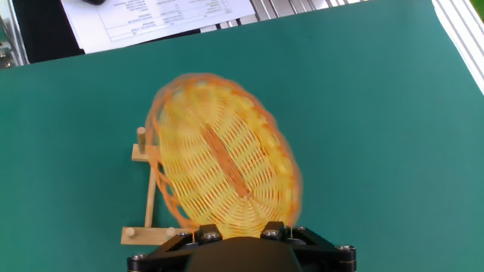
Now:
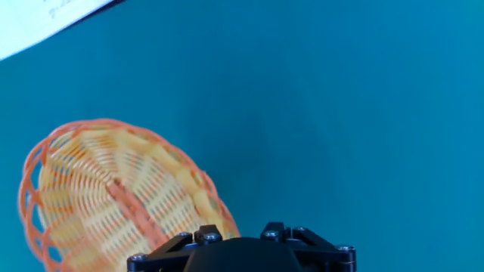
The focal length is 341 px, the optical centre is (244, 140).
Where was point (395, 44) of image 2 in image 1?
[364, 92]
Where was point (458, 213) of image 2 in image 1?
[414, 207]
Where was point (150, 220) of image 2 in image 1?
[230, 156]
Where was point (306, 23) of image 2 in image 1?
[309, 70]
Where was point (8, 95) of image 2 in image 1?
[85, 80]
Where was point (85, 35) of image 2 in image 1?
[156, 50]
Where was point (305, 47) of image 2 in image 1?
[309, 84]
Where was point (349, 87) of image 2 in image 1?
[338, 113]
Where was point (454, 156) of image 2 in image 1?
[406, 167]
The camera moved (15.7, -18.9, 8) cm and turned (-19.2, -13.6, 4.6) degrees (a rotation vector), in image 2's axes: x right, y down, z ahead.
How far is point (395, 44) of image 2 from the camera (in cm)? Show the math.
Match in image 1: (364, 92)
Lens distortion: small
Without the rotation = (364, 92) rotated by (19.2, 13.6, -4.6) degrees = (479, -68)
Parallax in y = -68 - 44 = -112 px
Pixels from centre = -68 - 140 = -208 px
Depth = (focal length * move down - pixels from centre * move ahead) / parallax = (341 * (-18.9) - (-208) * 8) / (-112) = (-6444.9 - (-1664)) / (-112) = -4780.9 / (-112) = 42.7 cm
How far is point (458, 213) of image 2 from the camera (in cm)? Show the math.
Match in image 1: (414, 207)
Lens distortion: small
Without the rotation = (414, 207) rotated by (19.2, 13.6, -4.6) degrees = (532, 73)
Parallax in y = 73 - 213 = -140 px
Pixels from centre = 73 - 140 = -67 px
Depth = (focal length * move down - pixels from centre * move ahead) / parallax = (341 * (-18.9) - (-67) * 8) / (-140) = (-6444.9 - (-536)) / (-140) = -5908.9 / (-140) = 42.2 cm
